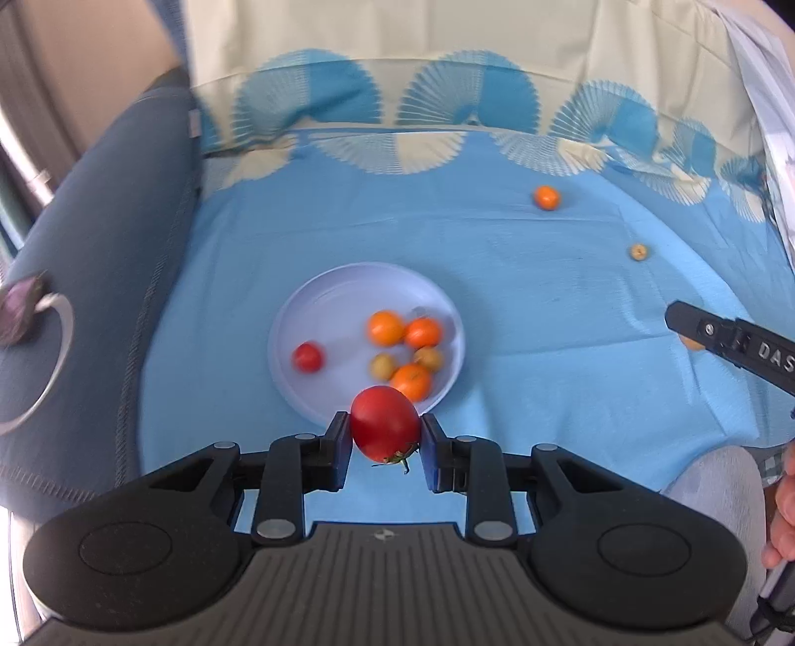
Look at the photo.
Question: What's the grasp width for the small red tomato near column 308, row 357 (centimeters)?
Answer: 3.6 cm

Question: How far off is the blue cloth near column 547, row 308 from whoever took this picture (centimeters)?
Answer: 41.7 cm

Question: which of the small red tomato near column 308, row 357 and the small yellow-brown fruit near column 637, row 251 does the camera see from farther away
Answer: the small yellow-brown fruit

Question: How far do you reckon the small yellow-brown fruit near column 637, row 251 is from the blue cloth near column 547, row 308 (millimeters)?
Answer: 205 mm

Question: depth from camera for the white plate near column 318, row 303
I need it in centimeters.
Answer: 40.7 cm

